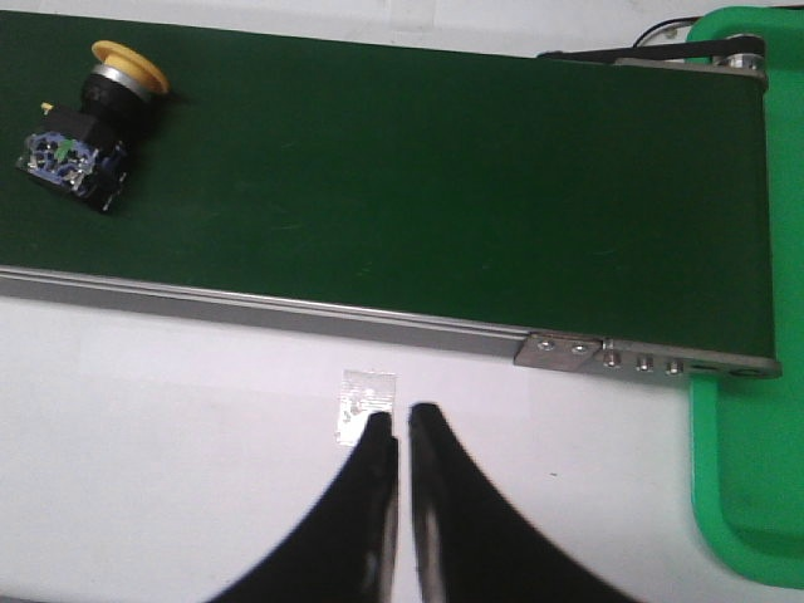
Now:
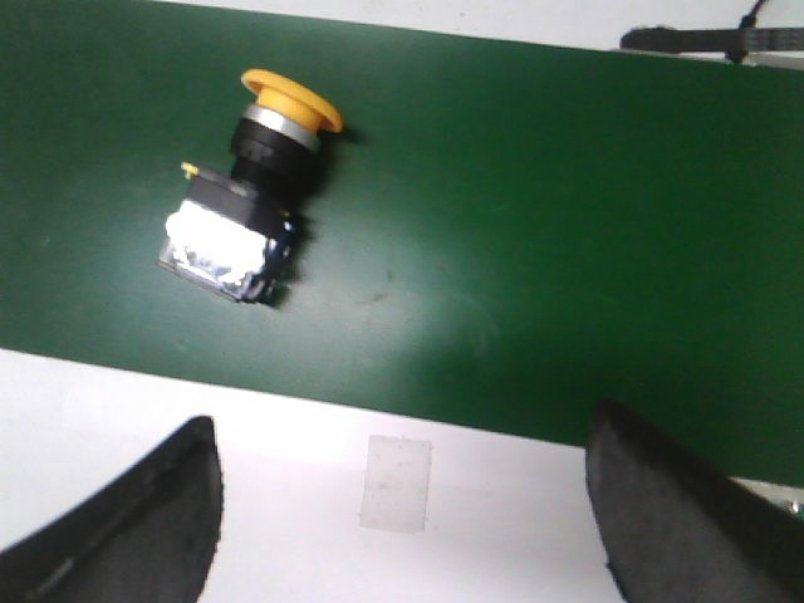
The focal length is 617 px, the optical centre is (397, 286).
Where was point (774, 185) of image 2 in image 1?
[640, 139]
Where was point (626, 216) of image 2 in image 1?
[535, 163]
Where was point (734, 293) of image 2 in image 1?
[617, 213]
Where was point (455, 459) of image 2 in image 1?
[416, 387]
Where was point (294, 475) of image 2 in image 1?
[279, 406]
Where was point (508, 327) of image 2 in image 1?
[451, 242]
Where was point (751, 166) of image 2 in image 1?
[622, 127]
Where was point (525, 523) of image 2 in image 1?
[476, 438]
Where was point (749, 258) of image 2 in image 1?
[626, 189]
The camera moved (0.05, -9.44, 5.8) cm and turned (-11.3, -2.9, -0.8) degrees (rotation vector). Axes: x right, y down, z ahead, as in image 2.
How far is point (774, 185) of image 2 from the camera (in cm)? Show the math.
In image 1: (640, 139)
Lens distortion: small
Without the rotation = (640, 139) rotated by (11.3, 2.9, 0.8) degrees = (699, 1)
Shift in y = 1 - 185 = -184 px
Pixels from centre = 1 - 286 = -285 px
Depth = (focal length * move down - pixels from centre * move ahead) / shift = (617 * (-9.44) - (-285) * 5.8) / (-184) = (-5824.48 - (-1653)) / (-184) = -4171.48 / (-184) = 22.7 cm
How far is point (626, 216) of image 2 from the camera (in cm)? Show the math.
In image 1: (535, 163)
Lens distortion: small
Without the rotation = (535, 163) rotated by (11.3, 2.9, 0.8) degrees = (581, 29)
Shift in y = 29 - 216 = -187 px
Pixels from centre = 29 - 286 = -257 px
Depth = (focal length * move down - pixels from centre * move ahead) / shift = (617 * (-9.44) - (-257) * 5.8) / (-187) = (-5824.48 - (-1490.6)) / (-187) = -4333.88 / (-187) = 23.2 cm
